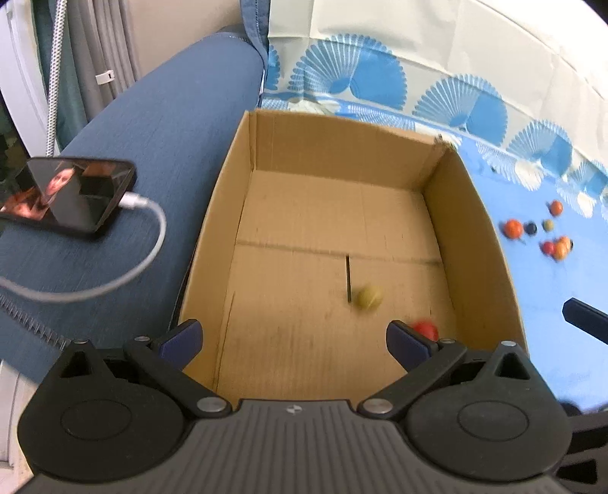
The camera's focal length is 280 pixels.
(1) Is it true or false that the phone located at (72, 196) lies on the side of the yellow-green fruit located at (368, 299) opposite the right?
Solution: true
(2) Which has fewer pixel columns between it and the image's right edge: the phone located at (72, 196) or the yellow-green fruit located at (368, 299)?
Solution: the yellow-green fruit
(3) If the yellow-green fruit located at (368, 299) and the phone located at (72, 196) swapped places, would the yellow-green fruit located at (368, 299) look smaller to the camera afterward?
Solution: no
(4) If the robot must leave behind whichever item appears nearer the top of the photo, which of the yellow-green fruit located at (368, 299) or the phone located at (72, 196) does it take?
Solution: the yellow-green fruit
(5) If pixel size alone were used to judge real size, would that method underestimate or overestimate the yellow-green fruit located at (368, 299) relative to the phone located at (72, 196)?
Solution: underestimate
